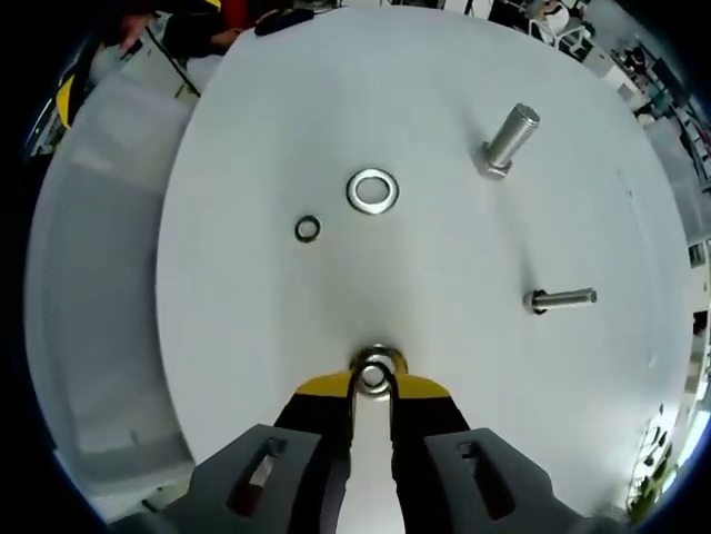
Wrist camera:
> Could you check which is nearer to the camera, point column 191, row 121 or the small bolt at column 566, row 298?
small bolt at column 566, row 298
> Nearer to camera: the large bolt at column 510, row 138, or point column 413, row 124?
large bolt at column 510, row 138
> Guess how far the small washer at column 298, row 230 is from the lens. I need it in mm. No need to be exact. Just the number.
155
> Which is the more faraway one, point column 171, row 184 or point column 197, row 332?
point column 171, row 184
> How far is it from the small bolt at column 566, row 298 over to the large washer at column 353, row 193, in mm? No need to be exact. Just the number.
156
